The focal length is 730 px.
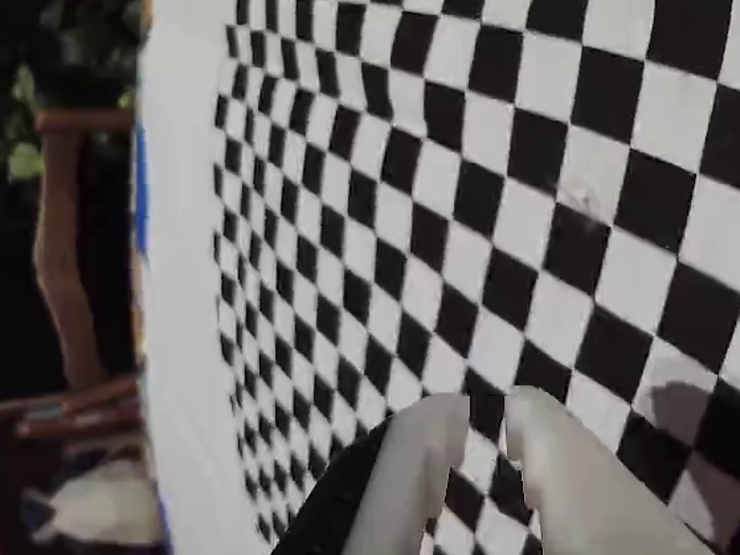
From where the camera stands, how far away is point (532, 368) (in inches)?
7.60

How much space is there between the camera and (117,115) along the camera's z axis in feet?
2.569

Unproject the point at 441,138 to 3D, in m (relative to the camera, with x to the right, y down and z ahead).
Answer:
(0.021, -0.042, 0.216)

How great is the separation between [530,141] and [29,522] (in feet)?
4.399

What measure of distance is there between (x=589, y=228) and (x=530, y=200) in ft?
0.072

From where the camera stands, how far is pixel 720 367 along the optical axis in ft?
0.457

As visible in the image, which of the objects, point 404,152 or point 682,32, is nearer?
point 682,32

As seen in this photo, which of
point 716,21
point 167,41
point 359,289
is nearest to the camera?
point 716,21

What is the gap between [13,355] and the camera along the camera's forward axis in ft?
3.138

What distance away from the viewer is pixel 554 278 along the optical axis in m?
0.182

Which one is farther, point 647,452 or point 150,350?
point 150,350

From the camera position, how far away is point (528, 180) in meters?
0.185

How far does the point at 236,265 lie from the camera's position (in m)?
0.391

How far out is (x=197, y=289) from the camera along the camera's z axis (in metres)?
0.462

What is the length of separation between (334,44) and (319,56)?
0.016 m

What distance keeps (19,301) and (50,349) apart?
89 mm

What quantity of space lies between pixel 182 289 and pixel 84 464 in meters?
0.960

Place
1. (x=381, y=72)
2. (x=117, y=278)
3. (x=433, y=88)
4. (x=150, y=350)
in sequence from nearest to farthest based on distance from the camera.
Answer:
(x=433, y=88), (x=381, y=72), (x=150, y=350), (x=117, y=278)

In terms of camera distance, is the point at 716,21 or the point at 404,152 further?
the point at 404,152

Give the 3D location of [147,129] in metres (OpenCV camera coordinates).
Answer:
(-0.181, -0.118, 0.544)

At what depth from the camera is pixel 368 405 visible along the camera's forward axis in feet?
0.914

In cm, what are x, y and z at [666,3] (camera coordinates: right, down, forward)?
(6.4, -6.1, 13.8)

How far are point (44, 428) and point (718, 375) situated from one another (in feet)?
4.422
